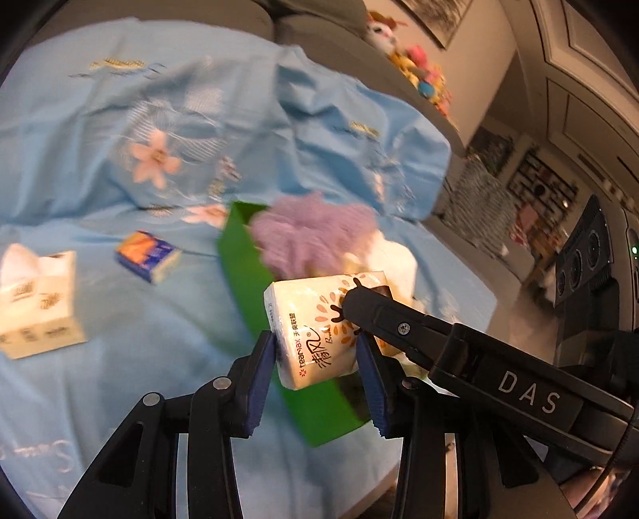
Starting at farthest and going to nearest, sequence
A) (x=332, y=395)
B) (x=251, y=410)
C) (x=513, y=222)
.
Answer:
1. (x=513, y=222)
2. (x=332, y=395)
3. (x=251, y=410)

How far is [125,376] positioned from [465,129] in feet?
7.106

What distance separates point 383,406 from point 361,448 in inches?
7.21

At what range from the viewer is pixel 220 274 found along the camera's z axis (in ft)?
0.961

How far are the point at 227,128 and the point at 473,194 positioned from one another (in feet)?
4.069

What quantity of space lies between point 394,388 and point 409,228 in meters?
0.704

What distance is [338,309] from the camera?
0.116 metres

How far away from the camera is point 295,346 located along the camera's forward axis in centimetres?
10.4

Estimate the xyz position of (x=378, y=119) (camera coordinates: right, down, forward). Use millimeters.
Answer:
(161, -405, 545)

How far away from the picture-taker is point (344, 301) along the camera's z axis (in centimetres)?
11.3

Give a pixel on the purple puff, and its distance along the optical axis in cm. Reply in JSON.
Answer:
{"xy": [316, 232], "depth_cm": 21.3}

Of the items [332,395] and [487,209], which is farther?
[487,209]

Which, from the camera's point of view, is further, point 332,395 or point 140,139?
point 140,139

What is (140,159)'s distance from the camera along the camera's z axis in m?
0.272

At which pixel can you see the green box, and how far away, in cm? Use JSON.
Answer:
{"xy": [256, 296], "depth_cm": 22.7}

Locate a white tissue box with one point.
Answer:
[38, 304]

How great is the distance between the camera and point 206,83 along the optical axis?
26.8 cm

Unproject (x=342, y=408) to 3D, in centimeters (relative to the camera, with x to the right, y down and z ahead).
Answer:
(1.7, 8.9, 14.4)

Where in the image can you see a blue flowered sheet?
[100,120]

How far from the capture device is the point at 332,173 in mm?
548

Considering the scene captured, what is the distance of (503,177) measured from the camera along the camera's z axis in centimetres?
302.2
